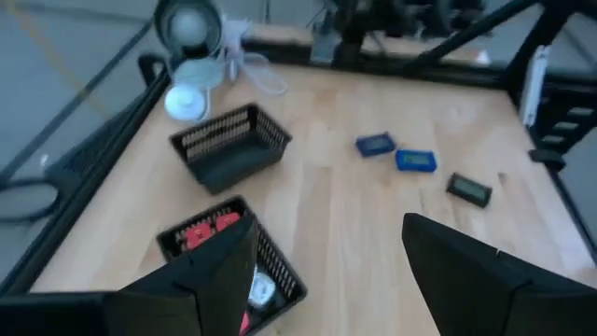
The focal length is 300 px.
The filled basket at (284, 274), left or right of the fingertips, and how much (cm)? left 3.0 cm
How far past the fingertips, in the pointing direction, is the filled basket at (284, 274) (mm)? 187 mm
